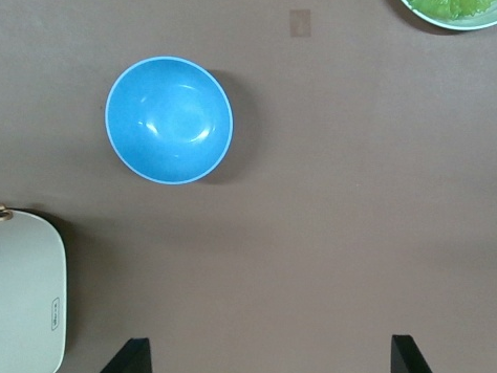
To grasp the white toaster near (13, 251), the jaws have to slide left.
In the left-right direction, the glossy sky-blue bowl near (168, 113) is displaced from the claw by six inches to the left.
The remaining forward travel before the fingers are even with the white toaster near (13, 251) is ten inches.
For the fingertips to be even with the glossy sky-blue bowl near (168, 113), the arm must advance thirteen inches.
